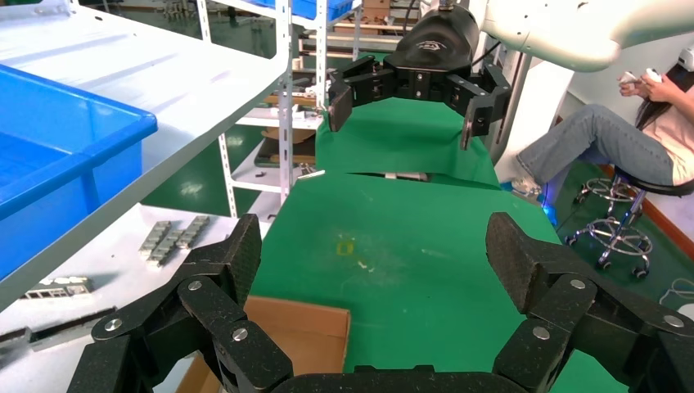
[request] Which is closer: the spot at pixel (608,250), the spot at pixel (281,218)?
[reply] the spot at pixel (281,218)
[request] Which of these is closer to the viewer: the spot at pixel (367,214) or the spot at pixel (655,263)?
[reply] the spot at pixel (367,214)
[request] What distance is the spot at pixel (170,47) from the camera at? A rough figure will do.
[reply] 72 cm
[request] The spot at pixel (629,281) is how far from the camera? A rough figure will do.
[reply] 202 cm
